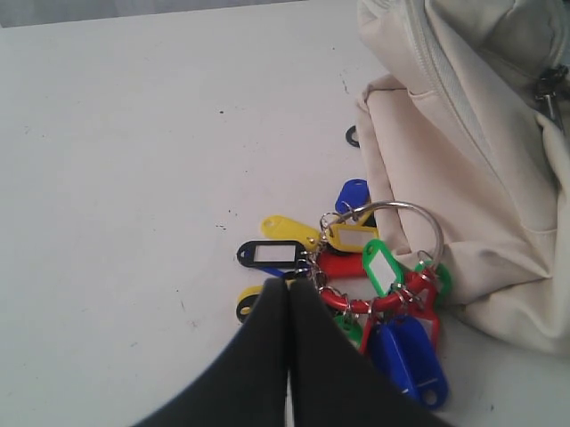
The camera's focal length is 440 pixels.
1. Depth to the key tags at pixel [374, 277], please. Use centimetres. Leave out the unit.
26.9
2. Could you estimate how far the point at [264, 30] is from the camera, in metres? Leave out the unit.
0.591
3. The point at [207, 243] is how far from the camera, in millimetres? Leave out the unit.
315
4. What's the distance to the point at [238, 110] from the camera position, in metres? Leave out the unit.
0.448
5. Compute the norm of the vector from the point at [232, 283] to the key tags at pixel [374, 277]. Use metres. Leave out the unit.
0.091
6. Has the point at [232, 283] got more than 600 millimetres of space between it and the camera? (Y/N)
N
